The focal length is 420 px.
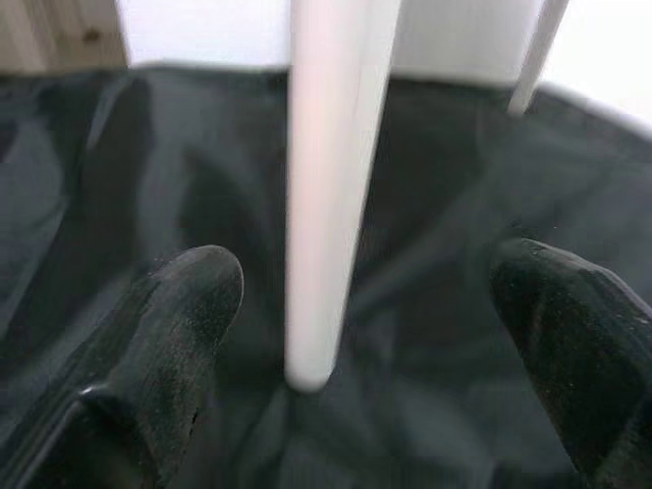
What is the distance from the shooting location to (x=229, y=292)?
0.299 ft

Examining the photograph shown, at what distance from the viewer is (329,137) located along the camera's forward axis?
13.5 cm

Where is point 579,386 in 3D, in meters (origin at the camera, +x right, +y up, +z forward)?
(0.042, -0.024, 0.068)

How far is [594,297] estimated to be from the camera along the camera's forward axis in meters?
0.068

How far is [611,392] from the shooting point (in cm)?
6.1

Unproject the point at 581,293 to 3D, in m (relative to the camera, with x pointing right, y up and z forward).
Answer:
(0.043, -0.009, 0.070)

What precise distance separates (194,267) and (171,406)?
0.027 meters

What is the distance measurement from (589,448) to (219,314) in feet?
0.229

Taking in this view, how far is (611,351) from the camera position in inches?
2.40

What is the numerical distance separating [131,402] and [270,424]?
129mm

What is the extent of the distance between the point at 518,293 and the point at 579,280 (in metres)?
0.016

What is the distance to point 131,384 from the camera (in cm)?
5.7

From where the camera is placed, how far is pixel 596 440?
0.065 metres

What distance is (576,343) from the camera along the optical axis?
0.069 m

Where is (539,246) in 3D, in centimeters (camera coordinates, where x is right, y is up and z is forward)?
(4.6, -0.1, 9.0)

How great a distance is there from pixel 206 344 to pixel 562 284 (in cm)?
6.6

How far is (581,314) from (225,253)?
7.1 centimetres

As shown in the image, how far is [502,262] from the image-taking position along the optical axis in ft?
0.312
